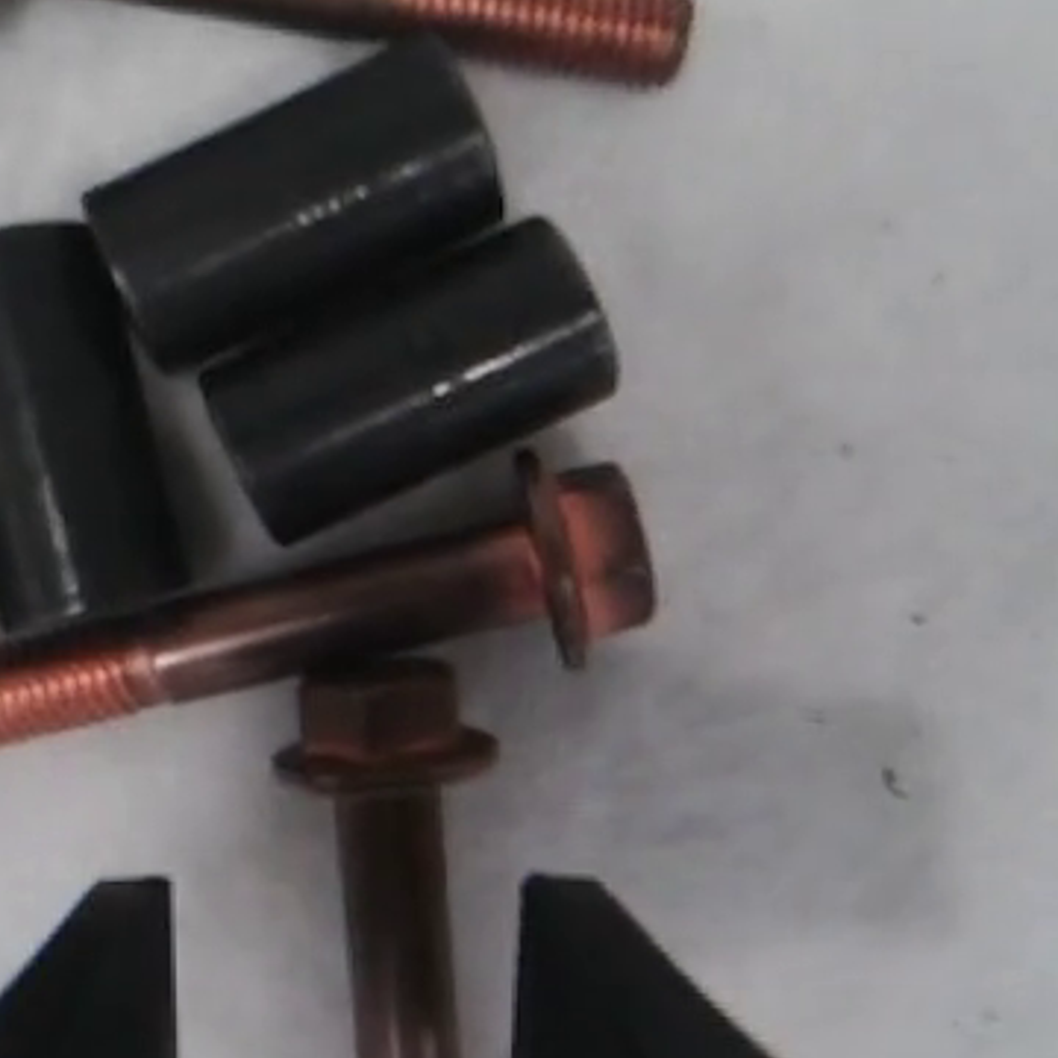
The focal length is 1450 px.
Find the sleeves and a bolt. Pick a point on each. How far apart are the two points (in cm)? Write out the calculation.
Sleeves: pixel (404, 374), depth ~ 12.7 cm
Bolt: pixel (404, 1041), depth ~ 13.5 cm
Difference across the image ~ 6.1 cm
Depth difference = 13.5 - 12.7 = 0.8 cm
Distance = sqrt(difference across the image**2 + depth difference**2) = sqrt(6.1**2 + 0.8**2) = 6.2 cm
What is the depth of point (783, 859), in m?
0.14
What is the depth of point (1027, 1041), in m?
0.14
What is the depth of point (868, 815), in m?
0.14
